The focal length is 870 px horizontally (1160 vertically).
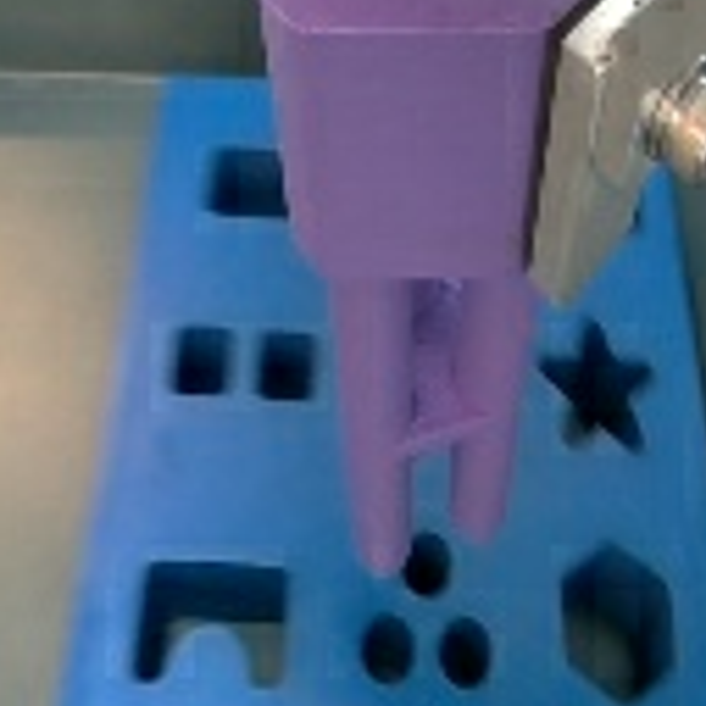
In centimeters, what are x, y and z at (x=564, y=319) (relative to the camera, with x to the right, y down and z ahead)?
(8.6, -1.0, 34.9)

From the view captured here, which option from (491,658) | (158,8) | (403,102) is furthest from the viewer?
(158,8)

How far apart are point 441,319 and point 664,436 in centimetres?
17.8

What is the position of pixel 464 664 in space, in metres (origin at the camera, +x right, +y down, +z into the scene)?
(0.041, 0.084, 0.318)

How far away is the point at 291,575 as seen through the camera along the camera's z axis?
309 millimetres

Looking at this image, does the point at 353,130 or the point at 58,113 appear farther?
the point at 58,113

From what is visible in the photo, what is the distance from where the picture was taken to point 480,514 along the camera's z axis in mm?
218

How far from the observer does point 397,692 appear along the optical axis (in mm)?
294

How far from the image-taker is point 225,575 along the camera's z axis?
0.32 meters

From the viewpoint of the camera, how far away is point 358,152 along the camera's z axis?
0.12 metres

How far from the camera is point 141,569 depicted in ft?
1.01

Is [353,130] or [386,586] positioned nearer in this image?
[353,130]

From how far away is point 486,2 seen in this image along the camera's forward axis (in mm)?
107

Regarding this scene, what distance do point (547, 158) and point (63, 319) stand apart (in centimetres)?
33.0

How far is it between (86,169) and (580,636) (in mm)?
287

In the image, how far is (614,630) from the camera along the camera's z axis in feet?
1.13

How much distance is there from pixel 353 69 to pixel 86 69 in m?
0.39

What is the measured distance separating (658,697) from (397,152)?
22.7cm

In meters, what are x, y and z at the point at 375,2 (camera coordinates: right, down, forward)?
(0.003, -0.033, 0.108)

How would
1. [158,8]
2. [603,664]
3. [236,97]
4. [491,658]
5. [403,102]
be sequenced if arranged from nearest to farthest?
[403,102] < [491,658] < [603,664] < [236,97] < [158,8]

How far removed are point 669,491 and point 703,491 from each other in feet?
0.04

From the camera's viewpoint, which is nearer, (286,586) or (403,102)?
(403,102)

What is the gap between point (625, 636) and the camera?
0.34m
